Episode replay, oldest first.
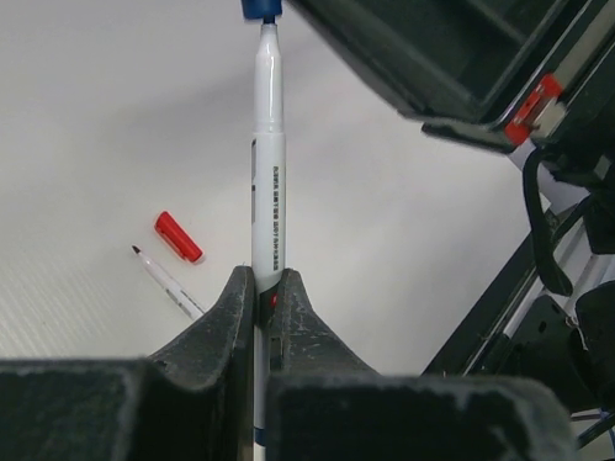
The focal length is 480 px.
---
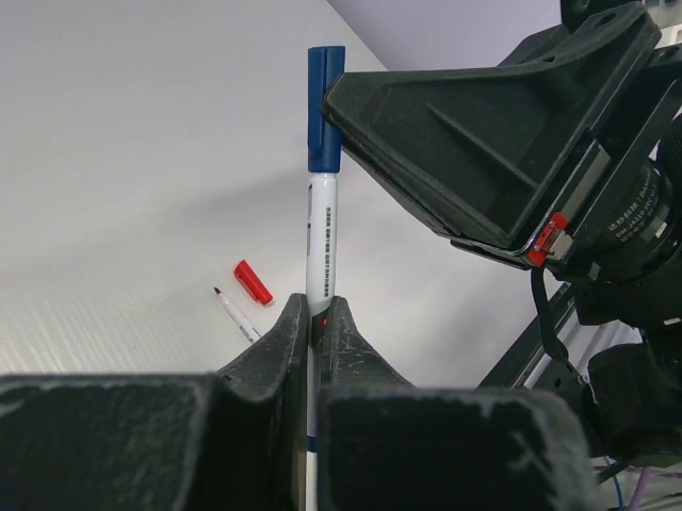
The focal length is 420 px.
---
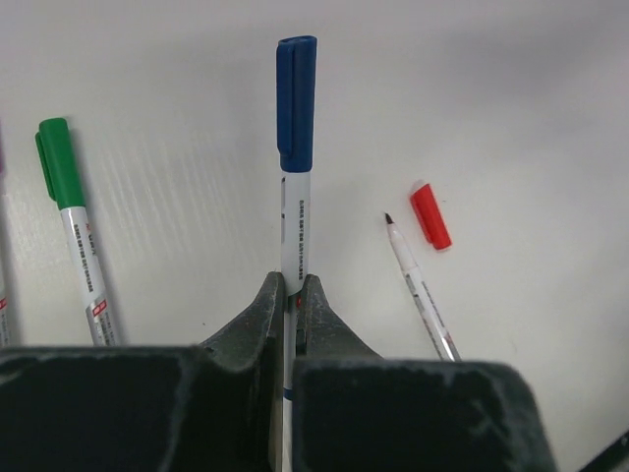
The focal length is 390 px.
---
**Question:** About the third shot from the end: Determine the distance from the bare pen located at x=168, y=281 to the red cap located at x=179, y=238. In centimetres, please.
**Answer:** My estimate is 3.2 cm.

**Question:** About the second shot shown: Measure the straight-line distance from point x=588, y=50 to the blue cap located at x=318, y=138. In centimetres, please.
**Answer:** About 9.7 cm, straight-line.

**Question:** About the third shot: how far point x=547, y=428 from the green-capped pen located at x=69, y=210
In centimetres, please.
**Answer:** Around 31.4 cm, point to point.

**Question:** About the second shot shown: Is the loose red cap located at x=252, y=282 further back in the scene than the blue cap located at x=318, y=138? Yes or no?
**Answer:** Yes.

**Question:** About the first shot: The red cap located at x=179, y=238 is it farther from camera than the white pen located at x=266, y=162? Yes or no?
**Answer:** Yes.

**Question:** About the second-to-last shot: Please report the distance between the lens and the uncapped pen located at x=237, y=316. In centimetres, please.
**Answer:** I'd say 33.2 cm.

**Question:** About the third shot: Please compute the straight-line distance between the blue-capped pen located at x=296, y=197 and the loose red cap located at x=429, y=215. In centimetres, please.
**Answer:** The distance is about 13.3 cm.

